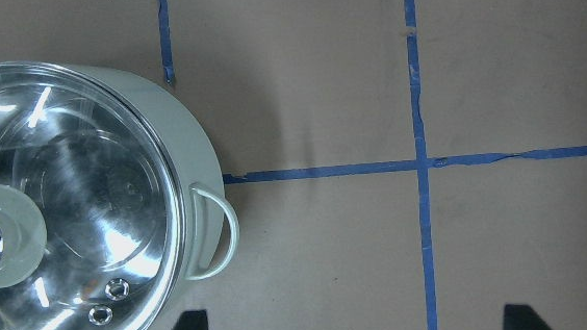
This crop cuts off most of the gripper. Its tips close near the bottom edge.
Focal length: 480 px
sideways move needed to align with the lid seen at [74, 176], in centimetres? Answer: 24.2 cm left
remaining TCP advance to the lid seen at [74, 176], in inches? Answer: ~11.7 in
